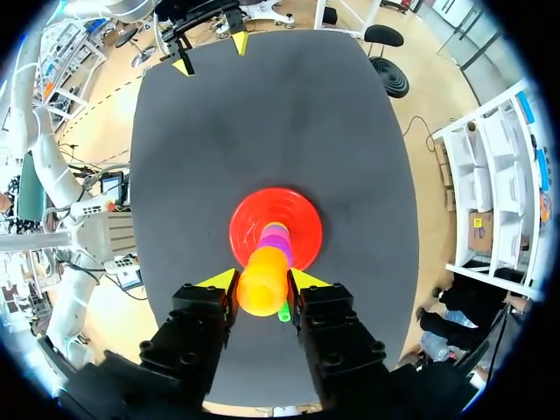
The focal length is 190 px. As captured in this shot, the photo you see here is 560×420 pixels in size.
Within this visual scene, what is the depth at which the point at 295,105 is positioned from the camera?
1.141ft

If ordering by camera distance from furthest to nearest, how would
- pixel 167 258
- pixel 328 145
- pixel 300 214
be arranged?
pixel 167 258 > pixel 328 145 > pixel 300 214

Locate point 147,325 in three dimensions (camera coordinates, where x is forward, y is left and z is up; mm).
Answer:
(1175, 1149, -1135)

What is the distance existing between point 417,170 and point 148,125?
60.07 inches

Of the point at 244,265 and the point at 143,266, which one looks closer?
the point at 244,265

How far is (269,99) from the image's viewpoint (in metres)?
0.35

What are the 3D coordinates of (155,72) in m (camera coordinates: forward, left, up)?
(0.386, 0.362, 0.419)

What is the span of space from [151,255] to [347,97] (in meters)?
0.58

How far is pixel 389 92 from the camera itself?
71.4cm

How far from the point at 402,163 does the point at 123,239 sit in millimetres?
877

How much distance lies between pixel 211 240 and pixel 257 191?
13.5 cm

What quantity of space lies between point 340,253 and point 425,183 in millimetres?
1232

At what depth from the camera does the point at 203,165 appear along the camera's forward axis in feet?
1.18

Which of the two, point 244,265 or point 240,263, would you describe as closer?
point 244,265

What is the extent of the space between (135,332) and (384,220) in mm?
2304

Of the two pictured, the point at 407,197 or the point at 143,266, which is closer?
the point at 407,197

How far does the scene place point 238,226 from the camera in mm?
327

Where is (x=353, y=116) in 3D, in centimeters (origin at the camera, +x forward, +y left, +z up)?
(33.5, -17.8, 18.8)

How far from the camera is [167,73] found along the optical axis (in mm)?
382

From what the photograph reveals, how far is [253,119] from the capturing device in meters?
0.35

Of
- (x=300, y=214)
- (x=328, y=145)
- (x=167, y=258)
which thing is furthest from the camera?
(x=167, y=258)

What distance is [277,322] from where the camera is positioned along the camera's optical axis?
334 mm

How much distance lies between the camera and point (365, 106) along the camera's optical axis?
0.33 metres
